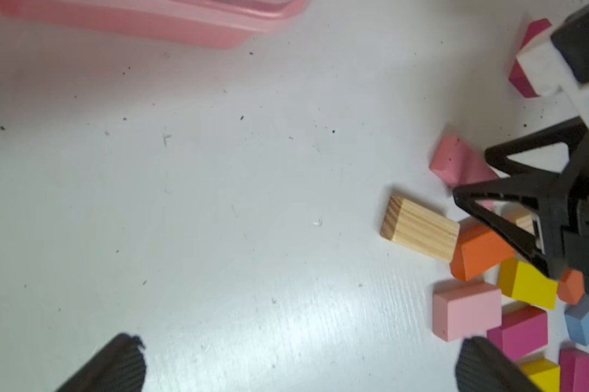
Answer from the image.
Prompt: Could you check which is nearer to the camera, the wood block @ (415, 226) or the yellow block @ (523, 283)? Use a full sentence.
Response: In the comparison between the wood block @ (415, 226) and the yellow block @ (523, 283), the closer to the camera is the wood block.

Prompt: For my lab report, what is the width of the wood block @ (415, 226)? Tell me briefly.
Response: The breadth of the wood block @ (415, 226) is about 29 millimeters.

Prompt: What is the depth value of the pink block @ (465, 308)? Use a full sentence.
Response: The estimated depth of the pink block @ (465, 308) from the camera is 274 millimeters.

